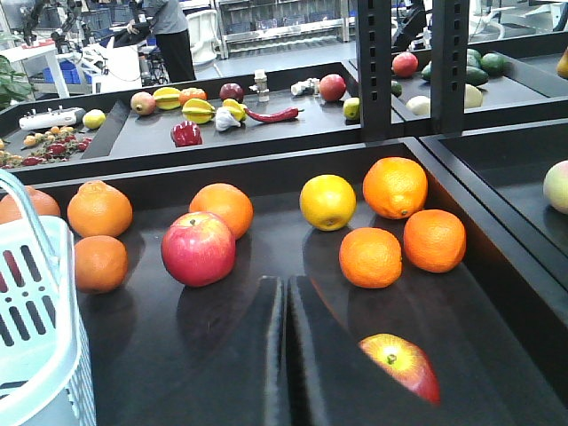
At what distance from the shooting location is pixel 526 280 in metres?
0.402

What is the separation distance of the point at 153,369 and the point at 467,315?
33.9 centimetres

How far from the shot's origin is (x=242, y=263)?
24.83 inches

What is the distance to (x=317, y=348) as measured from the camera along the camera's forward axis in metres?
0.081

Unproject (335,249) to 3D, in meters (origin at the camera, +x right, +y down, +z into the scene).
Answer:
(0.074, 0.070, 0.628)

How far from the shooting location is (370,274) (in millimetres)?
508

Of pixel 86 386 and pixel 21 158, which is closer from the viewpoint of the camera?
pixel 86 386

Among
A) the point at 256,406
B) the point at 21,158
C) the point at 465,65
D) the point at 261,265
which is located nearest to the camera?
the point at 256,406

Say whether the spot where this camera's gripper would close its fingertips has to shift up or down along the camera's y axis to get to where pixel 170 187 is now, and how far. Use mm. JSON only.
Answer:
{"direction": "up", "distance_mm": 55}

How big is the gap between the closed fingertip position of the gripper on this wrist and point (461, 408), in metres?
0.337

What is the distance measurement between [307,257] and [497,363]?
272 millimetres

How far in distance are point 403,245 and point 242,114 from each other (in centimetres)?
76.4

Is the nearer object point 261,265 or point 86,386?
point 86,386

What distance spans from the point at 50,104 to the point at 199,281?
127.6 cm

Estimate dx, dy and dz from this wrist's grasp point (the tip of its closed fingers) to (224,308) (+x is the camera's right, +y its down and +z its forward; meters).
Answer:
(-0.073, 0.102, 0.424)

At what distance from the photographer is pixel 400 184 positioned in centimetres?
63.3

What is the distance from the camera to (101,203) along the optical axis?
0.706 meters

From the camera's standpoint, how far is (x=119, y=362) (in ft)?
1.588

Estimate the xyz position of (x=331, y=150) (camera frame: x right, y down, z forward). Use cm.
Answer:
(8.8, -9.2, 79.5)

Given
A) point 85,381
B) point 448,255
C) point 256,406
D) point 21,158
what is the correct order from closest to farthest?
point 256,406, point 85,381, point 448,255, point 21,158

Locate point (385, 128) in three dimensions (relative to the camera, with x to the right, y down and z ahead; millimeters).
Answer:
(189, -134, 810)

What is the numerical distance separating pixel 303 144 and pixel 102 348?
0.542m

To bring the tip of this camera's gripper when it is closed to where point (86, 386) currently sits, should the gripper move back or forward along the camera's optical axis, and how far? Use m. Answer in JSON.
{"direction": "forward", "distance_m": 0.269}

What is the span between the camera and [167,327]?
52.7cm

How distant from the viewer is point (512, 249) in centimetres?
44.7

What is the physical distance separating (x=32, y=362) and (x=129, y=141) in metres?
0.828
